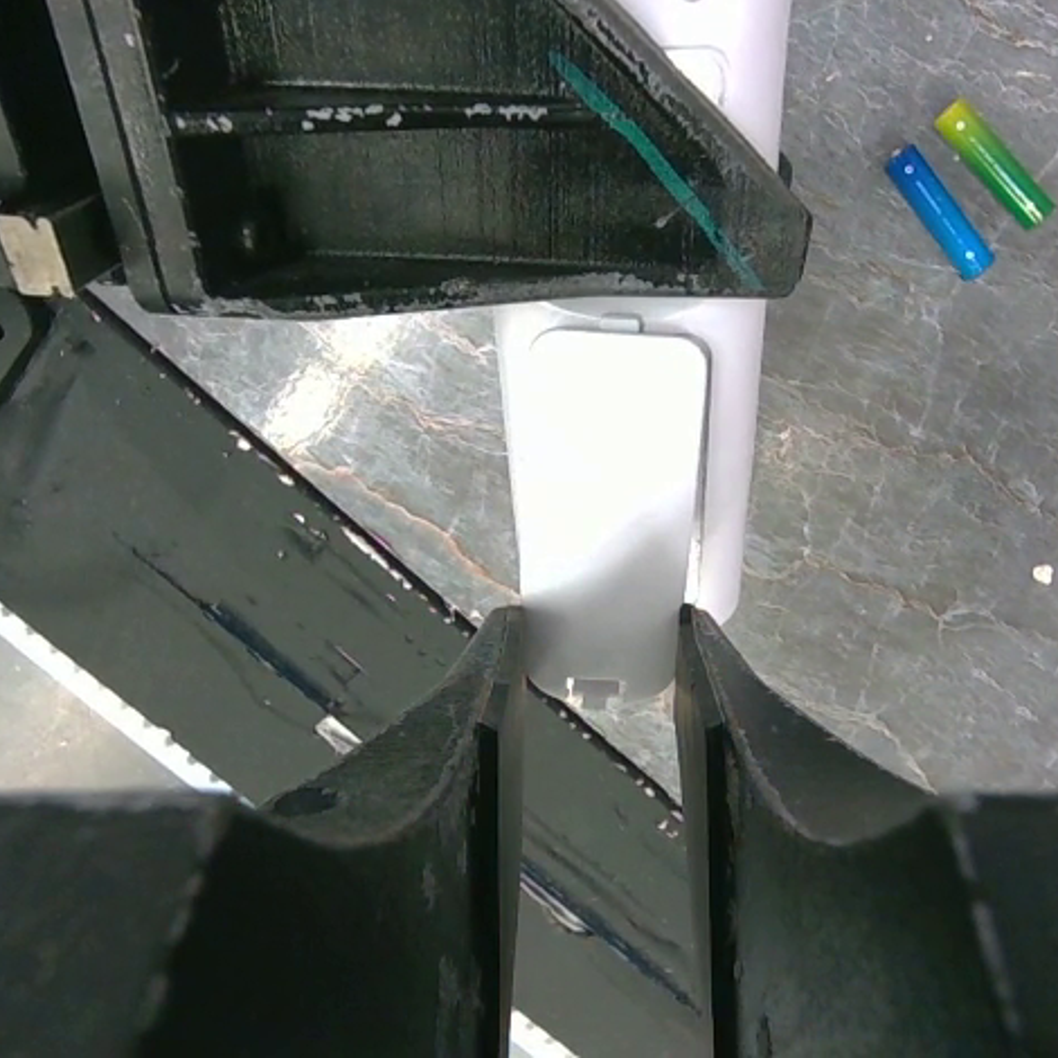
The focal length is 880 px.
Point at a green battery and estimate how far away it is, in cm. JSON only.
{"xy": [962, 124], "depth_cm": 24.7}
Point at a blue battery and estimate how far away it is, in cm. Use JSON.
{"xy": [912, 174], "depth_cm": 25.2}
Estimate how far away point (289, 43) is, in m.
0.10
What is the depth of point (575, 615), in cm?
15.0
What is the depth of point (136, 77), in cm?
9.4
